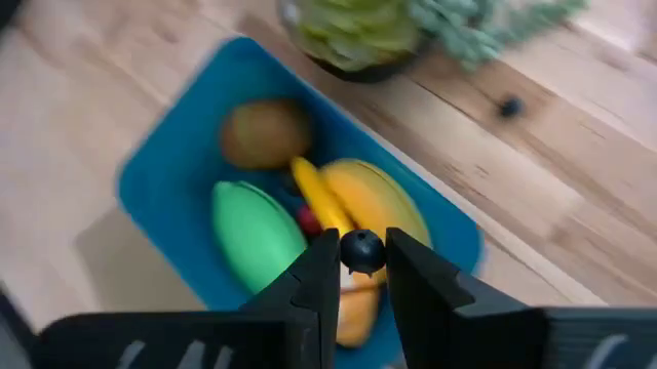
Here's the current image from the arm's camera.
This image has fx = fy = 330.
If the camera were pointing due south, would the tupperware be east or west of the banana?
east
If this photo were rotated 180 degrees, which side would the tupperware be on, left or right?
right
